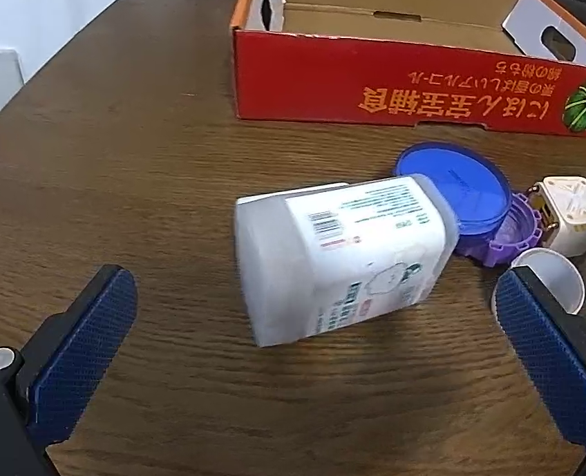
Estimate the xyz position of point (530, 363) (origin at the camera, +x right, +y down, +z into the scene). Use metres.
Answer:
(0.056, 0.034, 0.090)

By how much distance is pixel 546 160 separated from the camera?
28.0 centimetres

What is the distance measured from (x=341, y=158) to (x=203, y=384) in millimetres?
167

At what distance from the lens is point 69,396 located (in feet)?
0.247

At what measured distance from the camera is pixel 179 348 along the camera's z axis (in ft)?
0.613

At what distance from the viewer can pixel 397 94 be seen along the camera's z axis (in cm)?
27.1

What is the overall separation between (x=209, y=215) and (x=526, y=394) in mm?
191

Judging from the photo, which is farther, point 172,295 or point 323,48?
point 323,48

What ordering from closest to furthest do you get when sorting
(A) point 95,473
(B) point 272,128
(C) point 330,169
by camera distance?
(A) point 95,473 → (C) point 330,169 → (B) point 272,128

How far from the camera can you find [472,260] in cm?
22.3

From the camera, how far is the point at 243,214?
6.05 inches

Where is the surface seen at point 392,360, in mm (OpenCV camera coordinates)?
(44, 58, 187)

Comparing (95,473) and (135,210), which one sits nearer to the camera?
(95,473)

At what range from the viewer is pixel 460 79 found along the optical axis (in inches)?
10.22

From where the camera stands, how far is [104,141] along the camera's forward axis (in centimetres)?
27.3

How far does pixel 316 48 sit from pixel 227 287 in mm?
153

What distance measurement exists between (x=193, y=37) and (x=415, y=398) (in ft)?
1.211

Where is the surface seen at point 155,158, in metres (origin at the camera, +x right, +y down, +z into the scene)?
(-0.090, -0.049, 0.265)

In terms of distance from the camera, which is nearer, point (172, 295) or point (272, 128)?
point (172, 295)

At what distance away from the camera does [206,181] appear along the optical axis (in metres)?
0.255

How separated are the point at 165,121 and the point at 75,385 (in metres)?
0.246

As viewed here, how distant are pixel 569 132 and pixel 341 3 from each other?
288 millimetres

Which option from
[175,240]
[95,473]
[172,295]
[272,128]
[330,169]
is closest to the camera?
[95,473]
